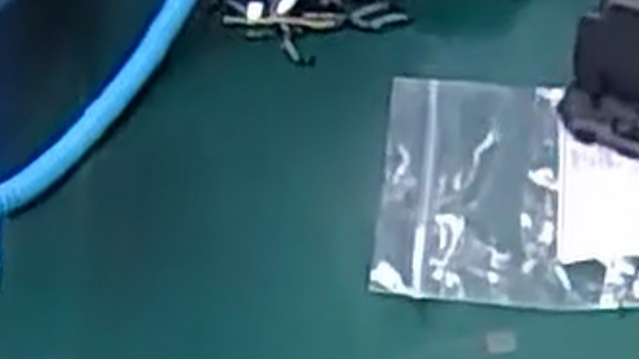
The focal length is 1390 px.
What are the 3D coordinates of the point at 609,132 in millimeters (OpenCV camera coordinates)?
(85, -14, 404)

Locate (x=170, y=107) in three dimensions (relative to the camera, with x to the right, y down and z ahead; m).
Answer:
(-0.048, -0.024, 0.466)

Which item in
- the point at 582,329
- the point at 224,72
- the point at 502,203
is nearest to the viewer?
the point at 582,329

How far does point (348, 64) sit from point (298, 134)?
0.040 meters

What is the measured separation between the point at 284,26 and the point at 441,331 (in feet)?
0.548

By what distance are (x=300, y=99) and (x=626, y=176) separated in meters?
0.114

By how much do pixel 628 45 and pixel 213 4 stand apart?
169 mm

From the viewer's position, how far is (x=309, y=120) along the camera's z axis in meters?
0.446

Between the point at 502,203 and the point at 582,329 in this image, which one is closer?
the point at 582,329

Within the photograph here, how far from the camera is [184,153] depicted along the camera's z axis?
44.5cm

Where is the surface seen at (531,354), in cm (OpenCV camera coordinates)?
(5.5, 4.5, 35.5)

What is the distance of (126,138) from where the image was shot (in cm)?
45.9

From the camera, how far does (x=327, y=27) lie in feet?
1.601

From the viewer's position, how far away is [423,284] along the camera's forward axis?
365 mm

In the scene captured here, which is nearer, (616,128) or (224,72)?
(616,128)

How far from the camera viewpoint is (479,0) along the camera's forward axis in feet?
1.603

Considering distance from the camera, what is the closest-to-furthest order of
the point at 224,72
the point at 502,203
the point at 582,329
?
the point at 582,329, the point at 502,203, the point at 224,72

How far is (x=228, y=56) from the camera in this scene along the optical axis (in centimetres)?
48.8

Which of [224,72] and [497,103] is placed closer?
[497,103]

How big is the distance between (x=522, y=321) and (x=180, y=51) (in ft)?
0.621

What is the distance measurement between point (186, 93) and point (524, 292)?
0.514ft

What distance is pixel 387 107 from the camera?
43.2cm

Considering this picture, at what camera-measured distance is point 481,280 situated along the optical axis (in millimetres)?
366
